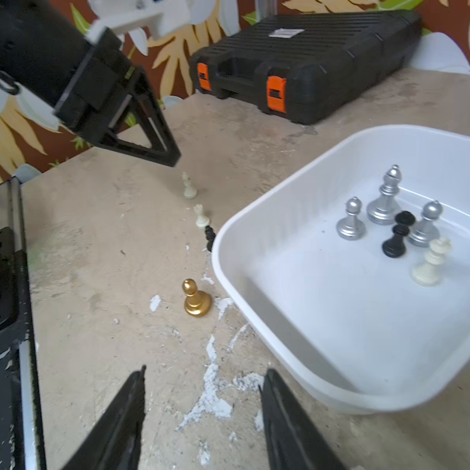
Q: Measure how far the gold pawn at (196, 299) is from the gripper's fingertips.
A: 6.1 in
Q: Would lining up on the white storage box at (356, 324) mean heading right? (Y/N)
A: Y
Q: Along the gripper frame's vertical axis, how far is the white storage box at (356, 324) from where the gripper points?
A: down by 2.7 in
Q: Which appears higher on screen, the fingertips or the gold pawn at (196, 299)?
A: the gold pawn at (196, 299)
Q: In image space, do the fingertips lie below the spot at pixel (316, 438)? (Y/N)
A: N
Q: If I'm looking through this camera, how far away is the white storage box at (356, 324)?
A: 8.3 in
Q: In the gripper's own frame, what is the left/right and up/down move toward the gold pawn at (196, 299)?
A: left by 0.3 in / down by 2.9 in
